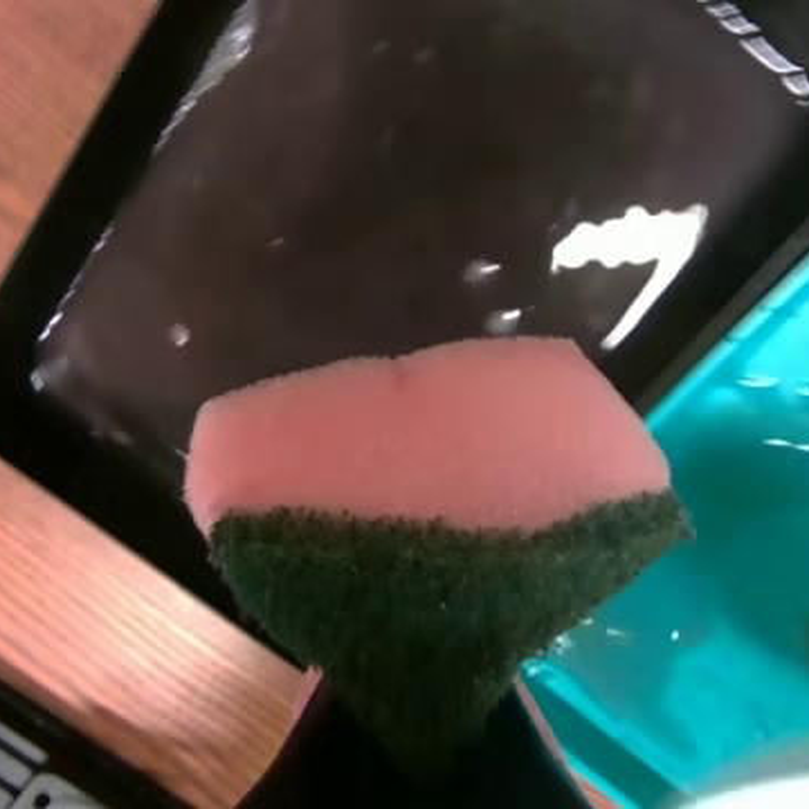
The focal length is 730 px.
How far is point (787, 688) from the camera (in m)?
0.295
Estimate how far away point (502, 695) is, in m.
0.071
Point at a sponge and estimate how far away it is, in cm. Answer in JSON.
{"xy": [432, 497], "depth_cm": 6.8}
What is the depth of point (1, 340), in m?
0.256
